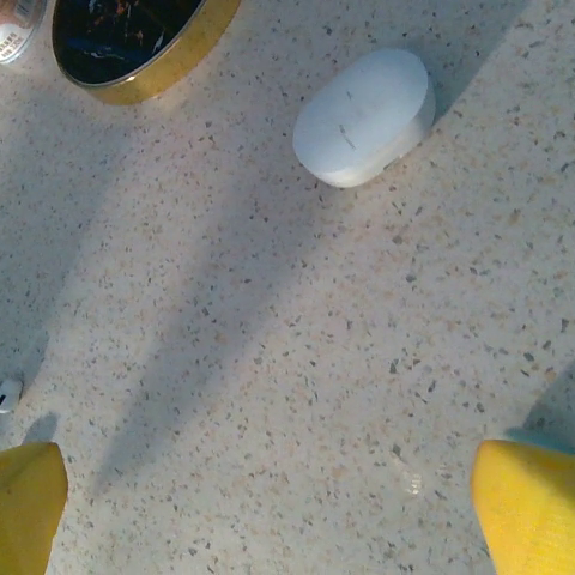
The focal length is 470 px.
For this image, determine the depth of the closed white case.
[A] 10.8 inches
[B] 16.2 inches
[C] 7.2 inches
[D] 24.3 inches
[C] 7.2 inches

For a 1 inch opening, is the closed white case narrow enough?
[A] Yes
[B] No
[B] No

